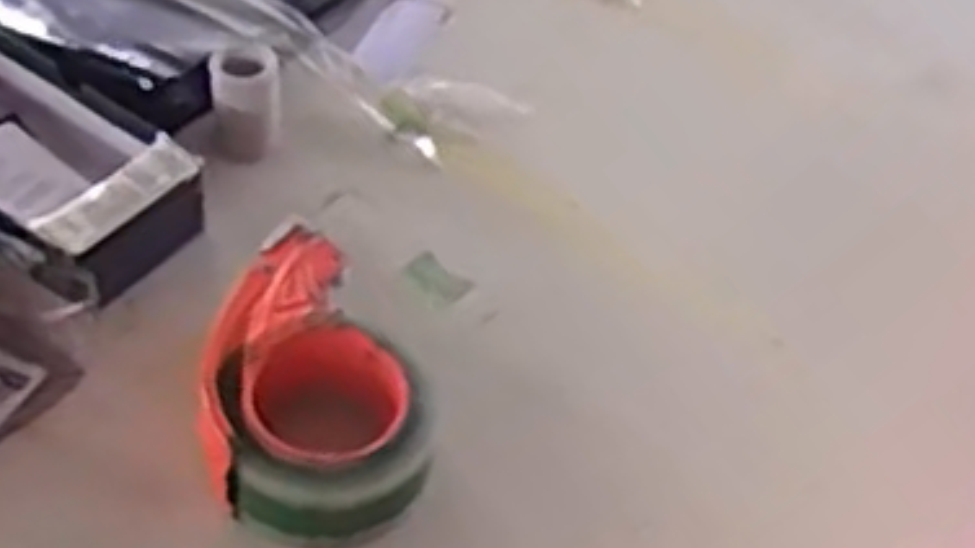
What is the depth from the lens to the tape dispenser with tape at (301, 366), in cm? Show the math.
Opposite edges: (305, 225), (305, 544)
Real size parallel to the image plane ≈ 16.5 cm
Size in the image = 544 - 225 = 319 px
Focal length ≈ 1510 px
Depth = focal length * real size / size in the image = 1510 * 16.5 / 319 = 78.1 cm
